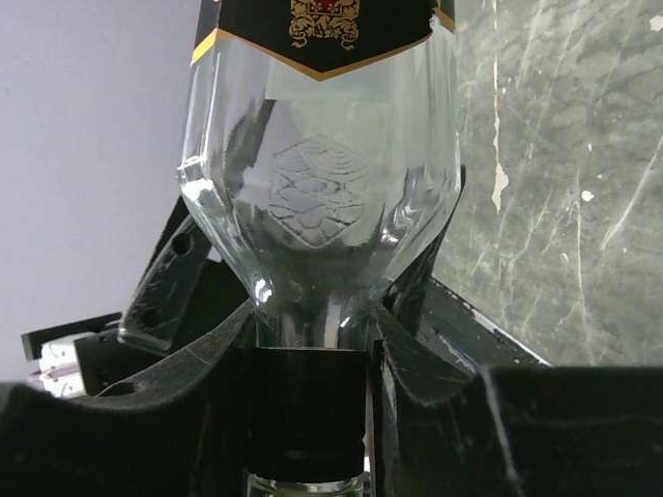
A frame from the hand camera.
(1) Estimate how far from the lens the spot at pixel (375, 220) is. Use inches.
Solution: around 3.9 inches
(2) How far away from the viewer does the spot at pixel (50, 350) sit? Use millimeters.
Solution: around 452 millimeters
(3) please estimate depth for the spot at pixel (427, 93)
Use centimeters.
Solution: around 10.1 centimeters
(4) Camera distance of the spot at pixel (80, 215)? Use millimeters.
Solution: around 735 millimeters
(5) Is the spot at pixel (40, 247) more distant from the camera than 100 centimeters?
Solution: no
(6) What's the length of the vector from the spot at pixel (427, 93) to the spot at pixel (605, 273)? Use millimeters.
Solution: around 222 millimeters
